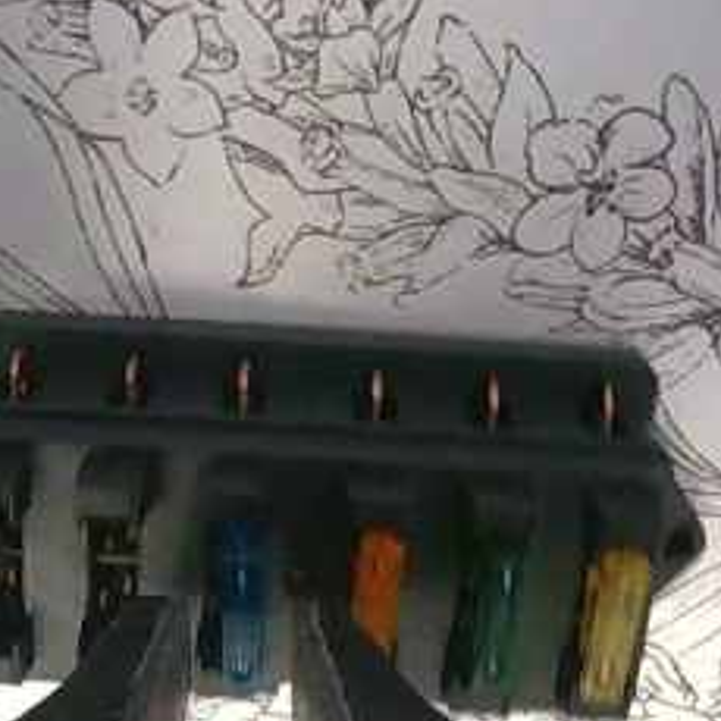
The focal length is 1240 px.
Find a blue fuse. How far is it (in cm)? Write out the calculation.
Pixel: (242, 594)
Edges: (241, 518), (241, 688)
Size in the image = 688 - 518 = 170 px
Physical size: about 2.2 cm
Depth = focal length * physical size / size in the image = 1240 * 2.2 / 170 = 16.0 cm
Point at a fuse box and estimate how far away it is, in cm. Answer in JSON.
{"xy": [459, 487], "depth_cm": 15.8}
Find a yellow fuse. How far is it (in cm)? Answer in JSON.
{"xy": [619, 578], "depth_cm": 15.6}
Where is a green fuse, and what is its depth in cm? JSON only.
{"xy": [487, 609], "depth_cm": 15.7}
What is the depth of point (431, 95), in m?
0.16
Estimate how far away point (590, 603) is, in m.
0.16
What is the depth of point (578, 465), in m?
0.16
